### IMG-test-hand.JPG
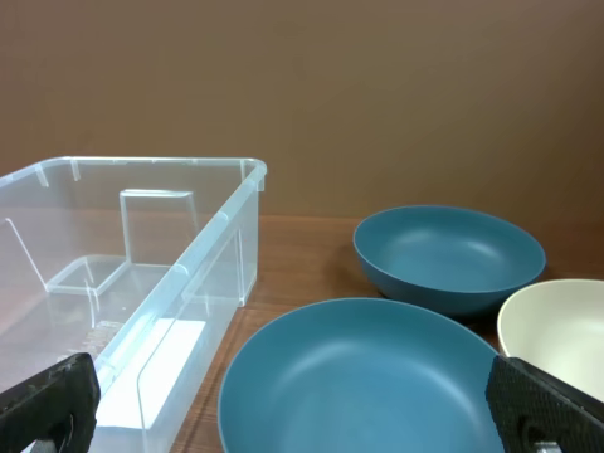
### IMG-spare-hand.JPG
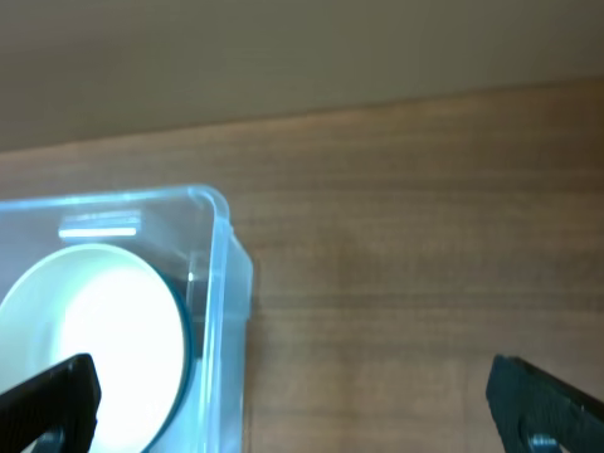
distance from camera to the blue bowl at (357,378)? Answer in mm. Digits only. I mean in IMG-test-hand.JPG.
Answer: 333
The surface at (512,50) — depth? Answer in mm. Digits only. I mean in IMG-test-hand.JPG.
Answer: 498
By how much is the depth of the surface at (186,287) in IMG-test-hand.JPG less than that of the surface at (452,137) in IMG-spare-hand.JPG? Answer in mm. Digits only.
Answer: 194
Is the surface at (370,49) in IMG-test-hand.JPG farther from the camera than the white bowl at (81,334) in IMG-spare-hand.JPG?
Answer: Yep.
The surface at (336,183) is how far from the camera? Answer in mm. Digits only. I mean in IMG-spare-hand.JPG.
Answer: 456
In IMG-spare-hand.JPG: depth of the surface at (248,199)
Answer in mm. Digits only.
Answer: 469
